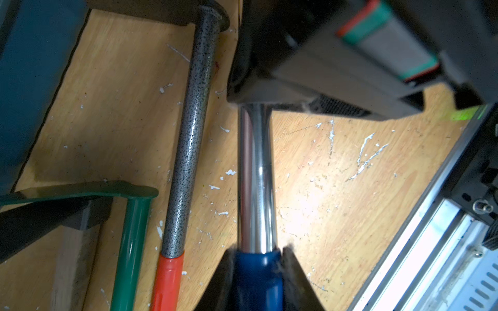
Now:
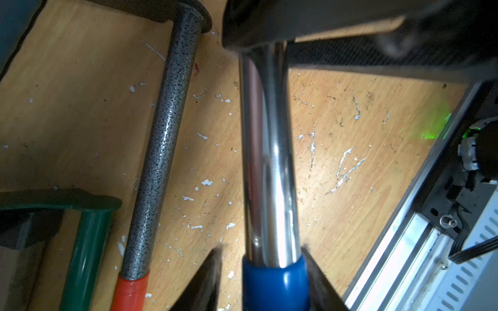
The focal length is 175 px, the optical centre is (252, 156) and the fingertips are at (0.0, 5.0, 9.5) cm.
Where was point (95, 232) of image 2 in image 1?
[139, 216]
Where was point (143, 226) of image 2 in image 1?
[178, 211]
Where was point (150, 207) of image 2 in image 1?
[183, 194]
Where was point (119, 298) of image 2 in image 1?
[161, 273]
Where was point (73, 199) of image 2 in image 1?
[119, 189]
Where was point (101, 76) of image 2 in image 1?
[135, 80]
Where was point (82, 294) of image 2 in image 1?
[131, 268]
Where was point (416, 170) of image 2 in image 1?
[446, 153]
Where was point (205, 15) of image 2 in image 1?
[223, 14]
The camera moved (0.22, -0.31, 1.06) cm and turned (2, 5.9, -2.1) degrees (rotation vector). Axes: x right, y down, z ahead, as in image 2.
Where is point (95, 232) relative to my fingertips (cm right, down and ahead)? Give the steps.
In image 1: (139, 216)
Lens distortion: small
Corrected for the turn = (139, 216) rotated by (-2, -5.9, 2.1) degrees = (107, 223)
Parallax in x = 107 - 95 = 12 px
Pixels from centre = 107 - 252 = -145 px
Depth = (focal length × move right - pixels from centre × move ahead) / parallax = (175 × 0.22 - (-145) × 1.06) / 12 = (38.5 - (-153.7)) / 12 = 192.2 / 12 = 16.0 cm
Right of the camera ≈ -14.5 cm
Down from the camera ≈ 6.5 cm
Offset = (right, down, depth) - fingertips = (-14.5, 6.5, 16.0) - (0.0, 5.0, 9.5) = (-14.5, 1.5, 6.5) cm
Is that point where the fingertips would close? no
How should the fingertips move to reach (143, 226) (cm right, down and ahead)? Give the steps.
In image 1: (178, 211)
Lens distortion: small
Corrected for the turn = (178, 211) rotated by (-2, -5.9, 2.1) degrees = (152, 218)
Parallax in x = 152 - 143 = 9 px, too small to triangulate
Depth by eye ≈ 15.4 cm
Right of the camera ≈ -9.6 cm
Down from the camera ≈ 5.8 cm
Offset = (right, down, depth) - fingertips = (-9.6, 5.8, 15.4) - (0.0, 5.0, 9.5) = (-9.6, 0.8, 5.9) cm
Is that point where the fingertips would close? no
